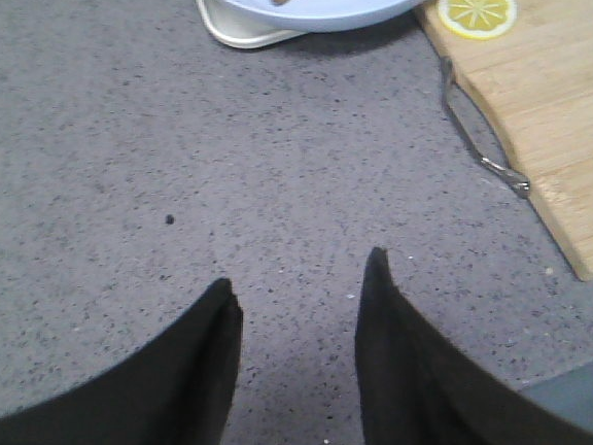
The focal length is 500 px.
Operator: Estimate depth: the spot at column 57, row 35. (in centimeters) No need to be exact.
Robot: About 41 centimeters.
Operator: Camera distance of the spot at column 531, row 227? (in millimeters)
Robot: About 312 millimeters.
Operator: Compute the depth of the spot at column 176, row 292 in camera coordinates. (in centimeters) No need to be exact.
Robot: About 31 centimeters.
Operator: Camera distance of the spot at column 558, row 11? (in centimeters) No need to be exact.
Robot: About 37 centimeters.
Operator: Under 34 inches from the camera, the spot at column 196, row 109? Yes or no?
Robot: Yes.
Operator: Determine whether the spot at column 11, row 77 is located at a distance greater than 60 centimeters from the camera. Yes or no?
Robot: No.
